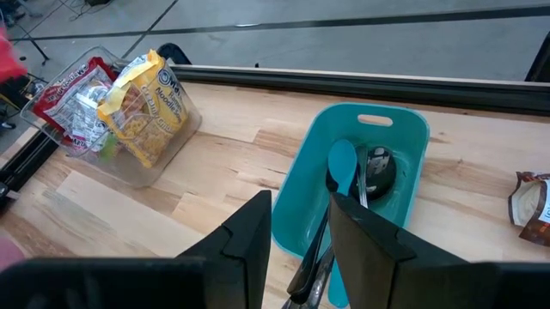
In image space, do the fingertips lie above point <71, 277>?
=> Yes.
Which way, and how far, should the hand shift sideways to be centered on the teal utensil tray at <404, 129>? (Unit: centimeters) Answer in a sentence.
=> To be in line with the teal utensil tray at <404, 129>, the fingertips should slide 11 centimetres to the right.
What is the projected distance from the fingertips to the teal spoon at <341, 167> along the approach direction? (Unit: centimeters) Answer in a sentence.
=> The gripper's remaining advance to be level with the teal spoon at <341, 167> is 17 centimetres.
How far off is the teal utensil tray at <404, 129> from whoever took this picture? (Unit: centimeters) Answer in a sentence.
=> Seen from the camera, the teal utensil tray at <404, 129> lies at a depth of 26 centimetres.
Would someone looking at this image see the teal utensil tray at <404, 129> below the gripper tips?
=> No.
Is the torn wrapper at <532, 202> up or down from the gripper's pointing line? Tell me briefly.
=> Move the gripper down.
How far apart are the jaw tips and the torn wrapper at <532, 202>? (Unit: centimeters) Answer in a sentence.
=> The torn wrapper at <532, 202> sits 21 centimetres from the gripper's fingertips.
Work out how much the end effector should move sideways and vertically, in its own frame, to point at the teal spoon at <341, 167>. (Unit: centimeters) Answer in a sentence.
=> The gripper should go 6 centimetres to the right and 5 centimetres down.
